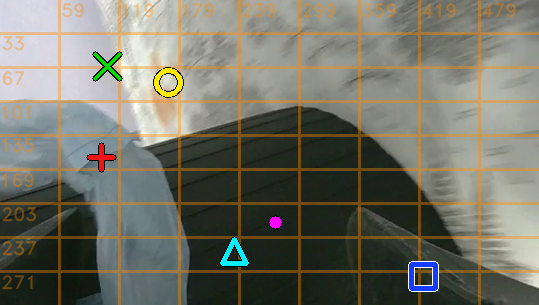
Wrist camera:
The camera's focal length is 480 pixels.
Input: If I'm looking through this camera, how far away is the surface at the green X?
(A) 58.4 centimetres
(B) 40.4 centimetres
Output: A
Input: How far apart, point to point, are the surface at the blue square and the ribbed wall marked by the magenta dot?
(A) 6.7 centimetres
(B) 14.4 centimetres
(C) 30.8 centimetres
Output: A
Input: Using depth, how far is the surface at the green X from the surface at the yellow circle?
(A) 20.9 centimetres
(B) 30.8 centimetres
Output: A
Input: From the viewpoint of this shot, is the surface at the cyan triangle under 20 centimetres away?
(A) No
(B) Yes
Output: B
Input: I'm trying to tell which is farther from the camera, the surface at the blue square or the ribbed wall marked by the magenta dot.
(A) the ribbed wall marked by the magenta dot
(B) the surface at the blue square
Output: A
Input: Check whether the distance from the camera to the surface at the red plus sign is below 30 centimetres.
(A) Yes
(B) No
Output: A
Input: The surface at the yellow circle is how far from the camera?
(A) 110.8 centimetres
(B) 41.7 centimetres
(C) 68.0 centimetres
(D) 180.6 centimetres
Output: B
